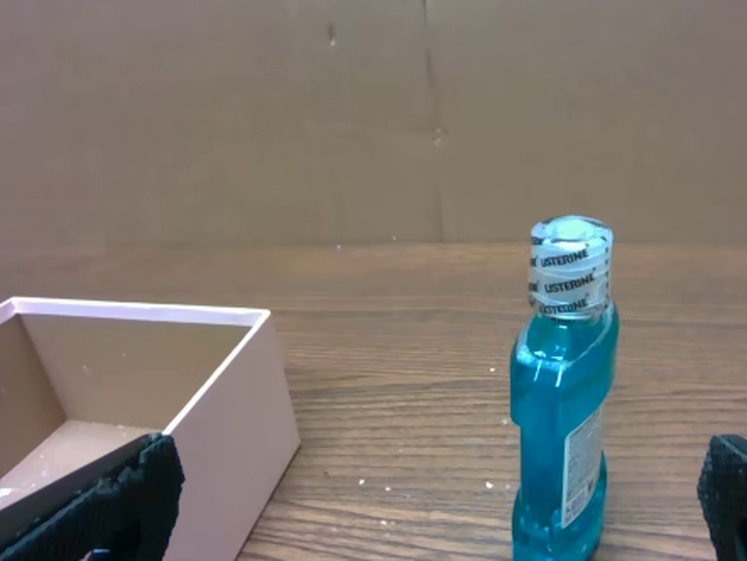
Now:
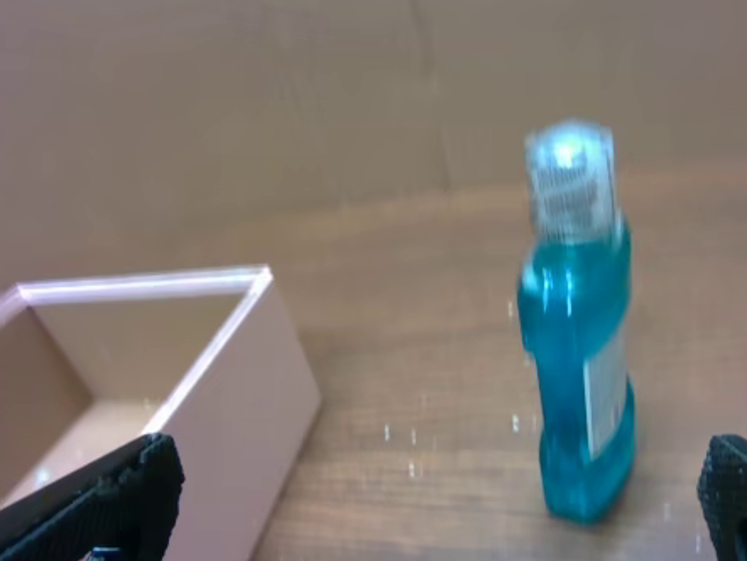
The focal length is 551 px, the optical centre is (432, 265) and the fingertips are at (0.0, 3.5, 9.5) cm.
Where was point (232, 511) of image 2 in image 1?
[204, 546]
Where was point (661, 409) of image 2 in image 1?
[631, 483]
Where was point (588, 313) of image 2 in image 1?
[576, 386]
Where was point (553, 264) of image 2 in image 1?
[546, 337]
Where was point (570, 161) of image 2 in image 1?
[571, 245]
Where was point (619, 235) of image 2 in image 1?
[609, 316]
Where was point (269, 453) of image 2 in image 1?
[248, 487]
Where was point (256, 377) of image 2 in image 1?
[243, 413]
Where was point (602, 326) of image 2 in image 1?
[587, 400]
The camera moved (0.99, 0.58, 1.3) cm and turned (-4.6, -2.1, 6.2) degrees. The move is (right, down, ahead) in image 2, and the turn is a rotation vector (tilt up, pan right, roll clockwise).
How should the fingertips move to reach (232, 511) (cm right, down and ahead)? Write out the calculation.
Match in image 1: (204, 546)
Lens distortion: small
Without the rotation = (204, 546) rotated by (4.6, 2.1, -6.2) degrees = (263, 510)
Parallax in x = 263 − 232 = 31 px
Pixels from centre = 263 − 432 = -169 px
Depth = (focal length × move right − pixels from centre × move ahead) / parallax = (551 × 0.99 − (-169) × 1.3) / 31 = (545.49 − (-219.7)) / 31 = 765.19 / 31 = 24.7 cm
Right of the camera ≈ -9.1 cm
Down from the camera ≈ 11.1 cm
Offset = (right, down, depth) − fingertips = (-9.1, 11.1, 24.7) − (0.0, 3.5, 9.5) = (-9.1, 7.6, 15.2) cm
If I closed now, would that point be between the fingertips? no
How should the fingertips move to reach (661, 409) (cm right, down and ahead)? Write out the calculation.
Match in image 1: (631, 483)
Lens distortion: small
Without the rotation = (631, 483) rotated by (4.6, 2.1, -6.2) degrees = (668, 413)
Parallax in x = 668 − 661 = 7 px, too small to triangulate
Depth by eye ≈ 30.1 cm
Right of the camera ≈ 12.6 cm
Down from the camera ≈ 8.0 cm
Offset = (right, down, depth) − fingertips = (12.6, 8.0, 30.1) − (0.0, 3.5, 9.5) = (12.6, 4.5, 20.6) cm
If I closed now, would that point be between the fingertips? no
